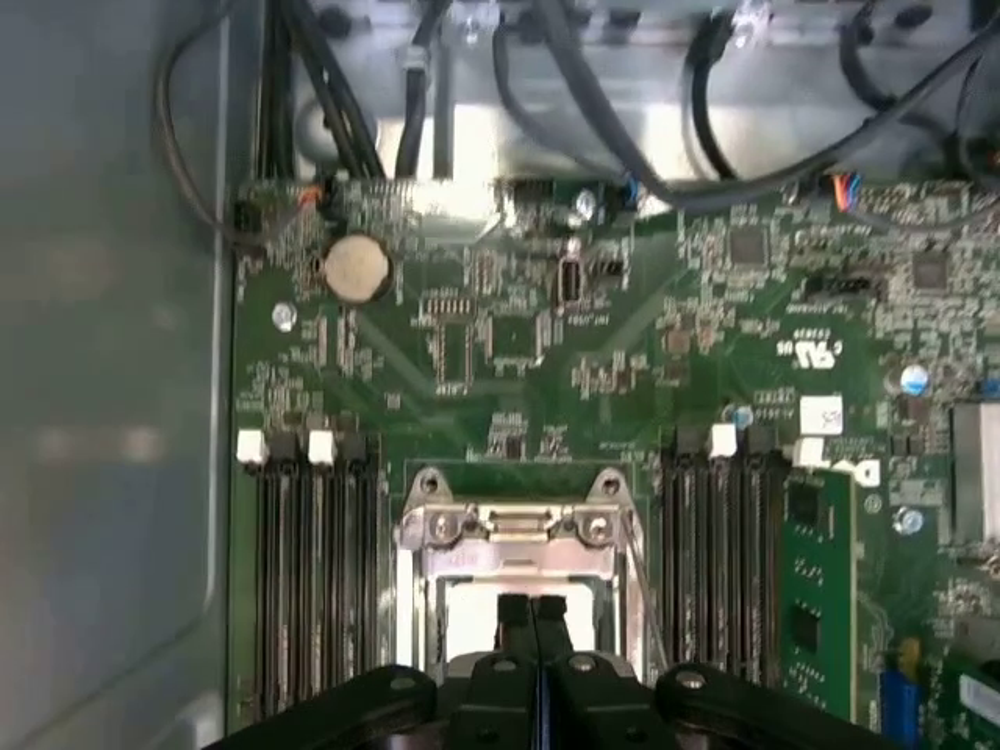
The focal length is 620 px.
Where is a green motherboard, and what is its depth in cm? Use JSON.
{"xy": [769, 360], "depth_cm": 19.3}
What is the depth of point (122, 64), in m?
0.140
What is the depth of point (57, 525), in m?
0.121
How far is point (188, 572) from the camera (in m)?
0.173
